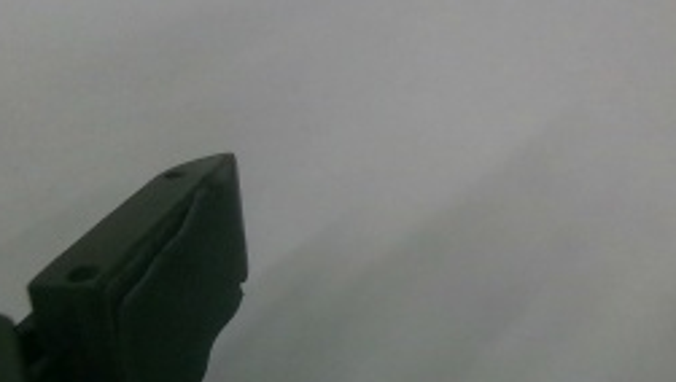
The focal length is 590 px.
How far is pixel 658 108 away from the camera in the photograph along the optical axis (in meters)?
0.15

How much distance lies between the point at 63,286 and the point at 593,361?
0.10 meters

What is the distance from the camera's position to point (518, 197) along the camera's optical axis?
140mm

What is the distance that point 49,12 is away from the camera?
6.15 inches

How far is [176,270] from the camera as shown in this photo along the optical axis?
77 mm

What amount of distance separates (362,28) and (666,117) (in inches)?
3.53

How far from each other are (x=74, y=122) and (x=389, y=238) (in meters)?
0.08

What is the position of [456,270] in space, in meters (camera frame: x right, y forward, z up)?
(0.027, 0.131, -0.018)

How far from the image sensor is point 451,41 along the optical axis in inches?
6.29

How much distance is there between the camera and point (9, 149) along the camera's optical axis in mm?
140

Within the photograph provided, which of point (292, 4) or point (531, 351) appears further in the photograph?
point (292, 4)

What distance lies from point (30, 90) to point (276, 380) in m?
0.09

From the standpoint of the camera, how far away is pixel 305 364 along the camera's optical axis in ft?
0.40

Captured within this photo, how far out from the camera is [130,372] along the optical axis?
2.71 inches

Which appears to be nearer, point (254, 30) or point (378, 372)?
point (378, 372)

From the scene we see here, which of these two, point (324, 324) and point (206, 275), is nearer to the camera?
point (206, 275)

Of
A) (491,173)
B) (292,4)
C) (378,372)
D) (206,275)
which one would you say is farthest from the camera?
(292,4)

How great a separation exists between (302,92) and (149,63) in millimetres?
38

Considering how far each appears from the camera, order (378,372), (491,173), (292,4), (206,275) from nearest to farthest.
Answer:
(206,275) < (378,372) < (491,173) < (292,4)

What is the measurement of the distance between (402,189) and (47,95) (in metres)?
0.09

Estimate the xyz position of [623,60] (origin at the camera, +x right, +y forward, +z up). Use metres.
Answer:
(0.084, 0.160, 0.038)

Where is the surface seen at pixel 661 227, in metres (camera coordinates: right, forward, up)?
(0.081, 0.138, -0.010)

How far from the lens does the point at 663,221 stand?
0.453 feet
